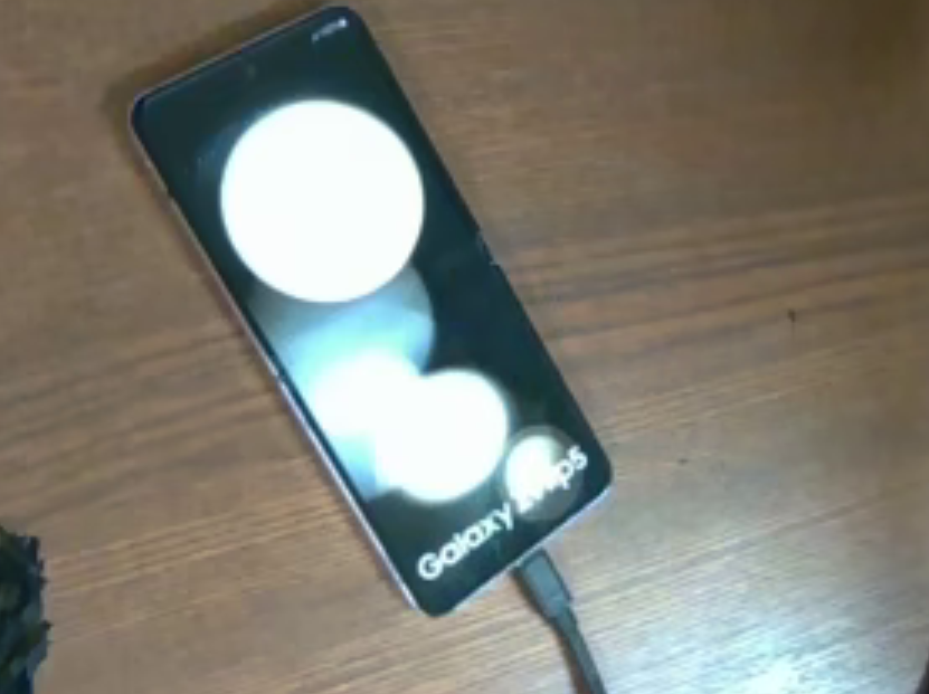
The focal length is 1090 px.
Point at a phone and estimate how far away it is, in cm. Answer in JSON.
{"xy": [290, 155], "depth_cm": 30.1}
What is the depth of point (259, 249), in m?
0.295
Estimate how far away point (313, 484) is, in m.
0.301
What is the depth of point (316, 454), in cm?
30.2
